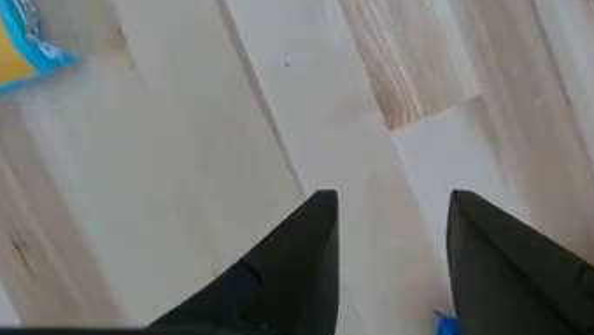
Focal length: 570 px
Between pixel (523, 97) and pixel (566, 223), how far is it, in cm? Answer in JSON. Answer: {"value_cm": 6.1}
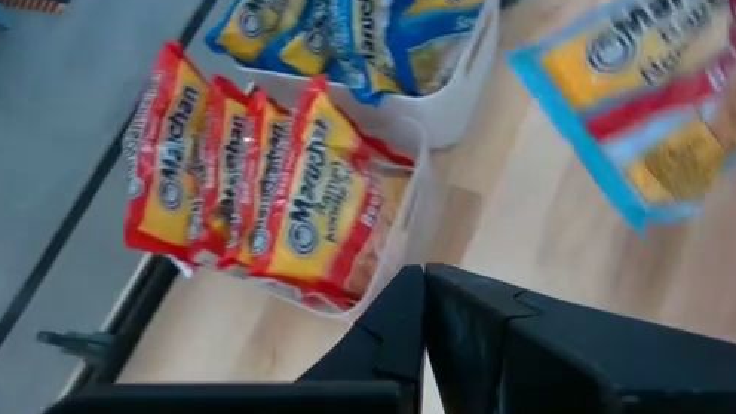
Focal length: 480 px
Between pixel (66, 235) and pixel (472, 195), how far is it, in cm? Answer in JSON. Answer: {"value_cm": 172.9}
